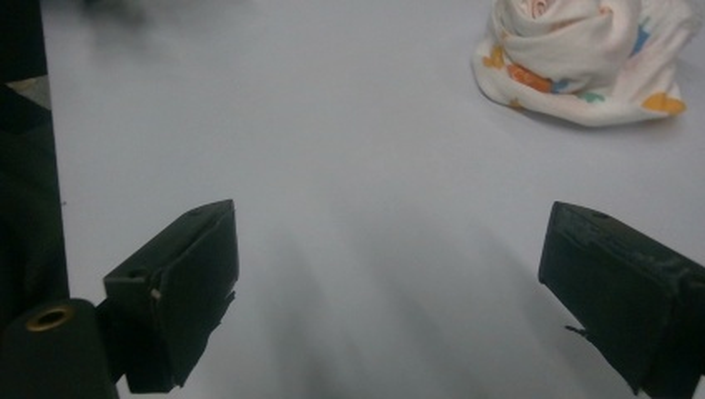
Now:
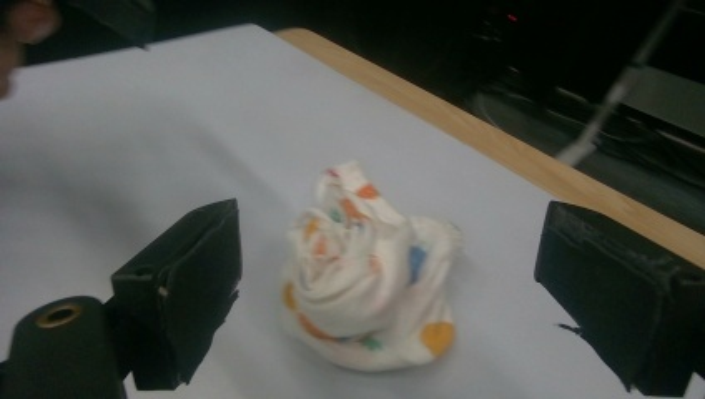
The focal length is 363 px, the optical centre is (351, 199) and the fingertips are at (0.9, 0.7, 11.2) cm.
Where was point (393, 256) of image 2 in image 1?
[624, 6]
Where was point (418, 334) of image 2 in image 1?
[642, 102]
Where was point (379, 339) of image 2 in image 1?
[600, 93]
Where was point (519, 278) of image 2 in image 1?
out of view
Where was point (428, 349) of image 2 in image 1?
[655, 110]
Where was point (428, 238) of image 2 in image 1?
[655, 13]
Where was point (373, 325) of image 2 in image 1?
[603, 64]
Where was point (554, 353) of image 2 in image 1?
out of view
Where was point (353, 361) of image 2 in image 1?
[569, 110]
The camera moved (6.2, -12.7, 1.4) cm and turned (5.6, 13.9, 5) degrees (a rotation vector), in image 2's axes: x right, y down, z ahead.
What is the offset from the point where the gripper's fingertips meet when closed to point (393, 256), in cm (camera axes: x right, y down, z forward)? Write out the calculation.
Same point in image 1: (624, 6)
Lens distortion: small
Corrected for the turn = (624, 6) rotated by (-5.6, -13.9, -5) degrees = (485, 54)
Disparity in y = 54 - 256 = -202 px
Pixels from centre = 54 - 199 = -145 px
Depth = (focal length * move down - pixels from centre * move ahead) / disparity = (363 * (-12.7) - (-145) * 1.4) / (-202) = (-4610.1 - (-203)) / (-202) = -4407.1 / (-202) = 21.8 cm
Right of the camera = (x - centre x) * depth / focal length = (393 - 351) * 21.8 / 363 = 2.5 cm
Down from the camera = (y - centre y) * depth / focal length = (256 - 199) * 21.8 / 363 = 3.4 cm
From the fingertips = (right, down, depth) - fingertips = (2.5, 3.4, 21.8) - (0.9, 0.7, 11.2) = (1.6, 2.7, 10.6) cm
Between the fingers? no
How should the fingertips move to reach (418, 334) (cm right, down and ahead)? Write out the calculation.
Same point in image 1: (642, 102)
Lens distortion: small
Corrected for the turn = (642, 102) rotated by (-5.6, -13.9, -5) degrees = (508, 132)
Disparity in y = 132 - 334 = -202 px
Pixels from centre = 132 - 199 = -67 px
Depth = (focal length * move down - pixels from centre * move ahead) / disparity = (363 * (-12.7) - (-67) * 1.4) / (-202) = (-4610.1 - (-93.8)) / (-202) = -4516.3 / (-202) = 22.4 cm
Right of the camera = (x - centre x) * depth / focal length = (418 - 351) * 22.4 / 363 = 4.1 cm
Down from the camera = (y - centre y) * depth / focal length = (334 - 199) * 22.4 / 363 = 8.3 cm
From the fingertips = (right, down, depth) - fingertips = (4.1, 8.3, 22.4) - (0.9, 0.7, 11.2) = (3.2, 7.6, 11.2) cm
Between the fingers? no
